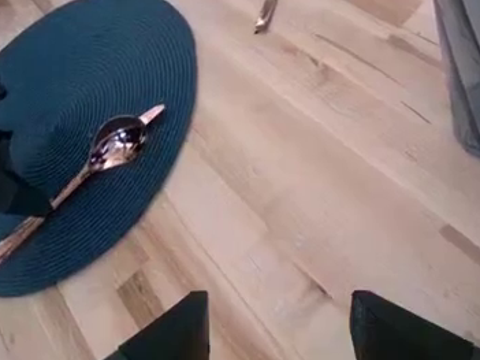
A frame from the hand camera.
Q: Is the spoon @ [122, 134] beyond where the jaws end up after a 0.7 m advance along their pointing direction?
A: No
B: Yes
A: A
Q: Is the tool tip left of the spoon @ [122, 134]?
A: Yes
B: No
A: B
